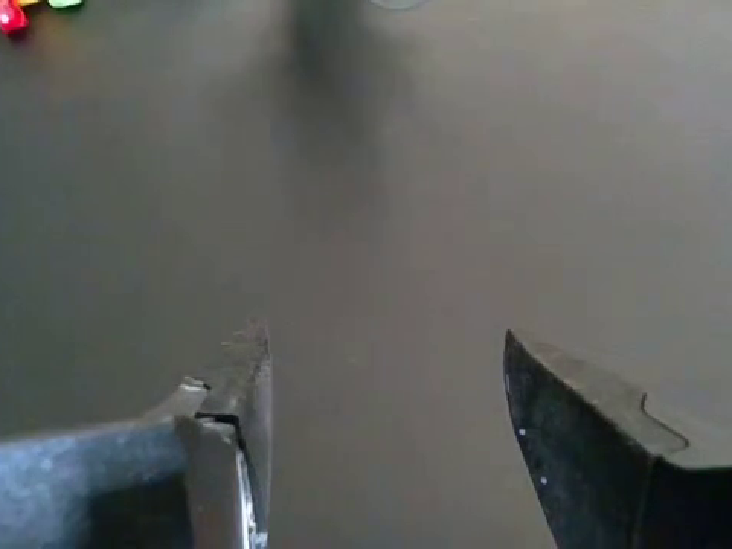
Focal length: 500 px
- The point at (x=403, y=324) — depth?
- 28.3 centimeters from the camera.
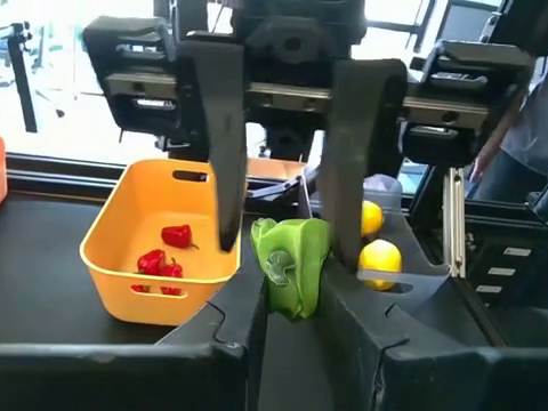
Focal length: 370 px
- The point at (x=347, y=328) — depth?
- 7.3 centimeters from the camera.
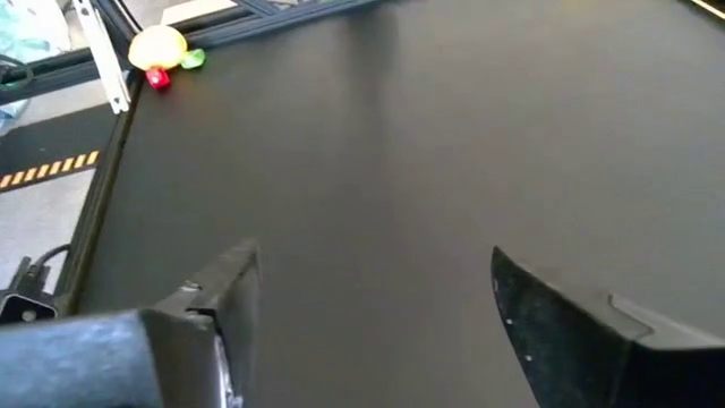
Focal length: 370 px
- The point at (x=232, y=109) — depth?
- 45.8 centimeters from the camera.
